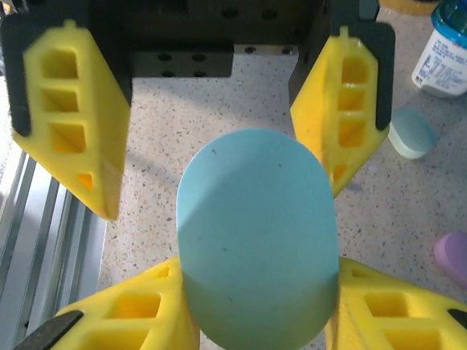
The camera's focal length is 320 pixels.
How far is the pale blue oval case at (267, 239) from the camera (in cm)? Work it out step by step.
Physical size ~ 3.9 cm
Endpoints: (179, 246), (336, 234)
Apparent size = sqrt((336 - 179)**2 + (246 - 234)**2) = 157 px
Depth = focal length * physical size / apparent size = 320 * 3.9 / 157 = 7.9 cm
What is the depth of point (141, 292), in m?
0.071
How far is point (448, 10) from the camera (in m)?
0.311
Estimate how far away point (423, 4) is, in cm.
43.7
